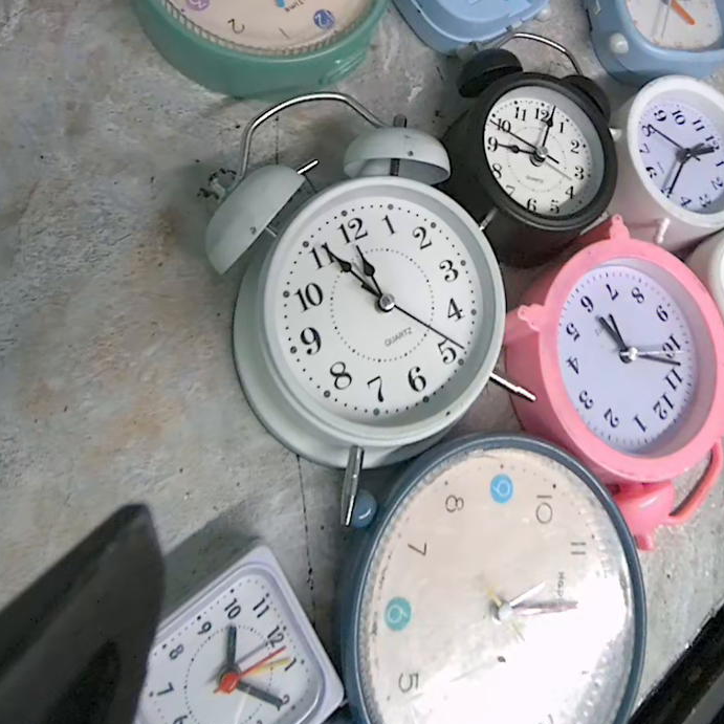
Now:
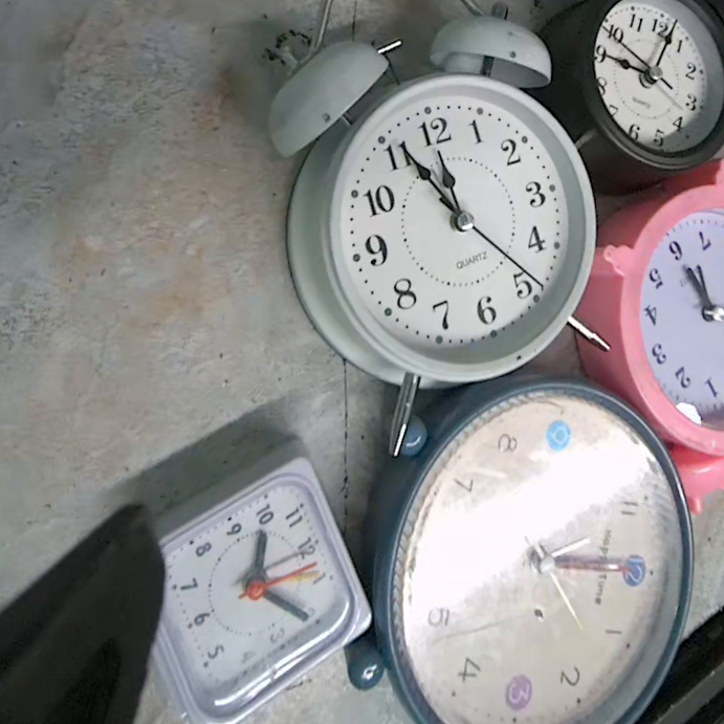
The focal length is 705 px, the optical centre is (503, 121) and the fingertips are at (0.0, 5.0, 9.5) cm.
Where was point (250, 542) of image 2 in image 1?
[220, 638]
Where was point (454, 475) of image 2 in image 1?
[406, 539]
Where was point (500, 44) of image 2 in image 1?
[398, 146]
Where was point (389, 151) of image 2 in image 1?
[313, 253]
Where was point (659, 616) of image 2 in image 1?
[625, 653]
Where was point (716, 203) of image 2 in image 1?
[614, 256]
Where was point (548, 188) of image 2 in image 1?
[459, 263]
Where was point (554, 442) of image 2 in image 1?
[499, 495]
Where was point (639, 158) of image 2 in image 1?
[538, 226]
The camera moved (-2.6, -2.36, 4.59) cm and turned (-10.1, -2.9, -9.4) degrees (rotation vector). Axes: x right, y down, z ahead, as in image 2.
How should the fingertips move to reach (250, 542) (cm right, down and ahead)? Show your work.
Same point in image 1: (220, 638)
Lens distortion: small
Corrected for the turn = (220, 638) rotated by (10.1, 2.9, 9.4) degrees = (224, 418)
Disparity in y = 418 - 542 = -124 px
Pixels from centre = 418 - 121 = 297 px
Depth = (focal length · move down - pixels from centre · move ahead) / disparity = (705 · (-2.36) - 297 · 4.59) / (-124) = (-1663.8 - 1363.23) / (-124) = -3027.03 / (-124) = 24.4 cm
Right of the camera ≈ -8.8 cm
Down from the camera ≈ 13.6 cm
From the fingertips = (right, down, depth) - fingertips = (-8.8, 13.6, 24.4) - (0.0, 5.0, 9.5) = (-8.8, 8.6, 14.9) cm
Between the fingers? no
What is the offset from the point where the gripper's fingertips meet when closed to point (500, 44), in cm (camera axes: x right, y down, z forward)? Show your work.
Same point in image 1: (398, 146)
Lens distortion: small
Corrected for the turn = (398, 146) rotated by (10.1, 2.9, 9.4) degrees = (441, 7)
Disparity in x = 441 - 500 = -59 px
Pixels from centre = 441 - 503 = -62 px
Depth = (focal length · move right - pixels from centre · move ahead) / disparity = (705 · (-2.6) - (-62) · 4.59) / (-59) = (-1833 - (-284.58)) / (-59) = -1548.42 / (-59) = 26.2 cm
Right of the camera ≈ -0.1 cm
Down from the camera ≈ -2.7 cm
From the fingertips = (right, down, depth) - fingertips = (-0.1, -2.7, 26.2) - (0.0, 5.0, 9.5) = (-0.1, -7.7, 16.7) cm
Between the fingers? no
